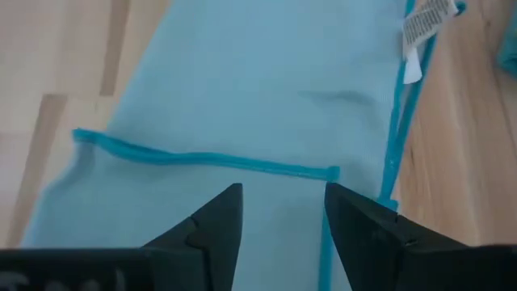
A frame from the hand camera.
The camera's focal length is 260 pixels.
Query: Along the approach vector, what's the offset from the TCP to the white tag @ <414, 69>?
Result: Something like 84 mm.
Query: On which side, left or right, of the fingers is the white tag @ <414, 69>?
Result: Right, I think.
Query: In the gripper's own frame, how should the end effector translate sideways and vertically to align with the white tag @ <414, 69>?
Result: Shift 92 mm to the right and 43 mm up.
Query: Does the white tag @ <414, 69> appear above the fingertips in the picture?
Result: Yes.
